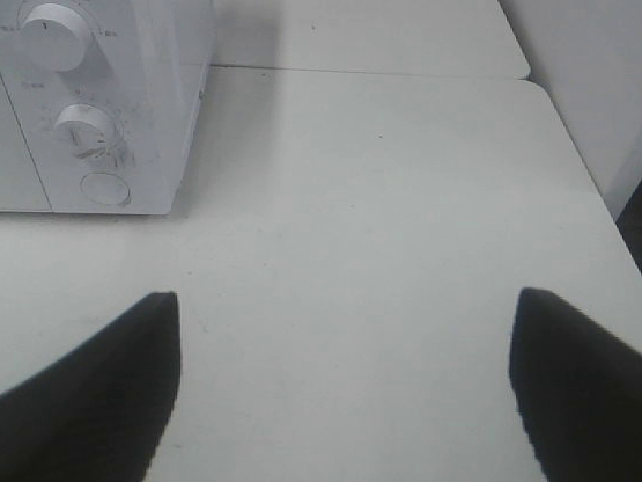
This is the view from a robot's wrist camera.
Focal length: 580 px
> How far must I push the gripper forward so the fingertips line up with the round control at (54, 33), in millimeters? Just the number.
257
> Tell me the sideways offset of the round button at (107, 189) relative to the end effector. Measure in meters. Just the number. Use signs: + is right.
-0.183
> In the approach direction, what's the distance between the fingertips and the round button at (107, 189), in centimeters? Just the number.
33.0
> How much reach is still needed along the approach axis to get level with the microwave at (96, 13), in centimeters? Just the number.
27.2
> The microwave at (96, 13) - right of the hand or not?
no
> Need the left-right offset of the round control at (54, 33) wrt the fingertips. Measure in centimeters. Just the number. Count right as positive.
-16.8
